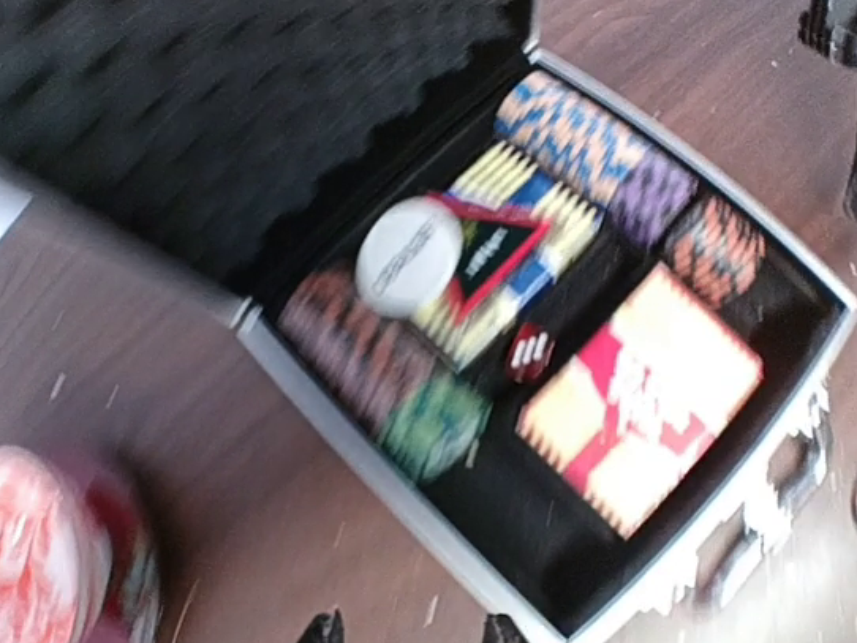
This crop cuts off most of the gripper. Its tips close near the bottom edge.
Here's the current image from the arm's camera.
- State the distance between the gripper fingertips and the white DEALER disc @ (408,259).
- about 0.165 metres
- Camera view: the red die @ (530,351) left or right of the gripper?
- right
- Along the approach direction, how far is the red die @ (530,351) past the fingertips?
- about 0.142 metres
